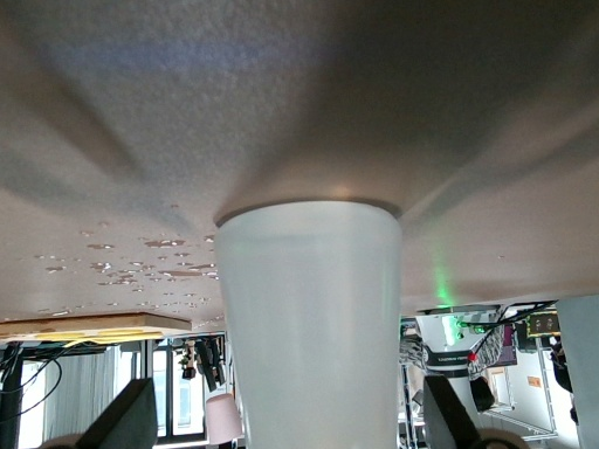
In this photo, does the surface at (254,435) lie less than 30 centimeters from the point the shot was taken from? yes
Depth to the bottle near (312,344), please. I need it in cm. 14.0 centimeters or so.
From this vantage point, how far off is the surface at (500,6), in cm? That's 6.1 centimeters.
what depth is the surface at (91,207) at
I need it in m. 0.139 meters from the camera.
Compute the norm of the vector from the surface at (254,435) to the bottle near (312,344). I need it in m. About 0.042 meters apart.
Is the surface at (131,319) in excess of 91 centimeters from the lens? no
